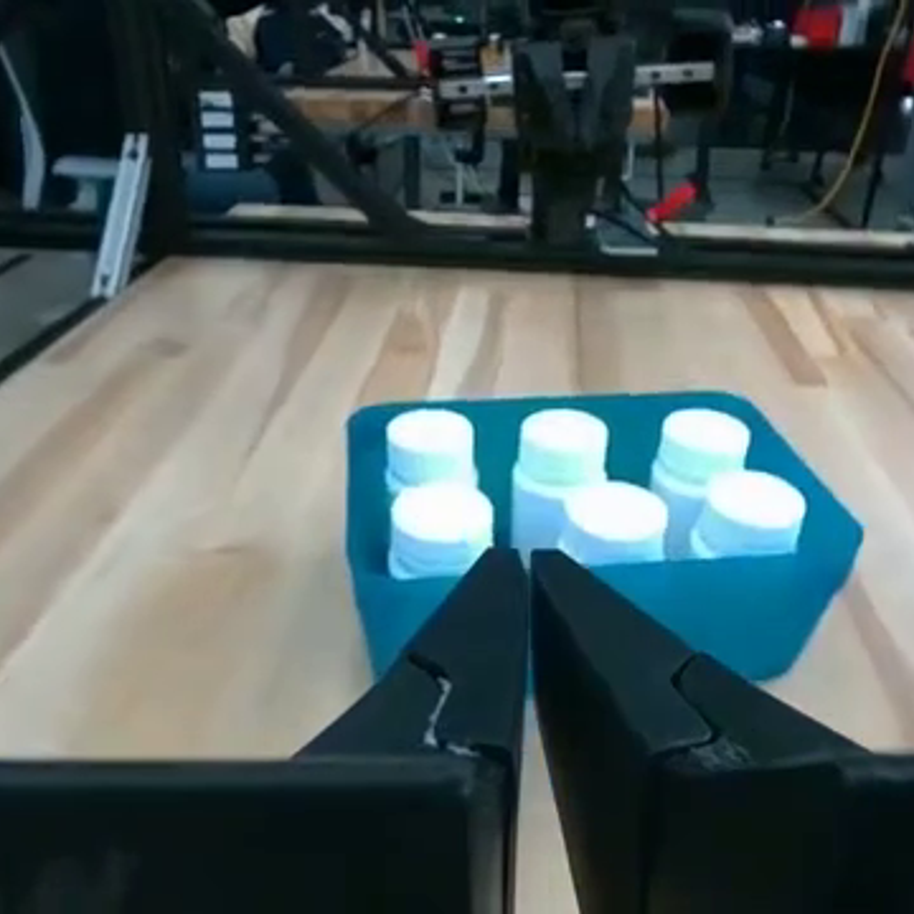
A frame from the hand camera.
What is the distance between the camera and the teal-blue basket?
I'd estimate 30cm.
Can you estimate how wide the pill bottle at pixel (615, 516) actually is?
Close to 3cm.
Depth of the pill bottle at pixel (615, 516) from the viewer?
29cm from the camera.
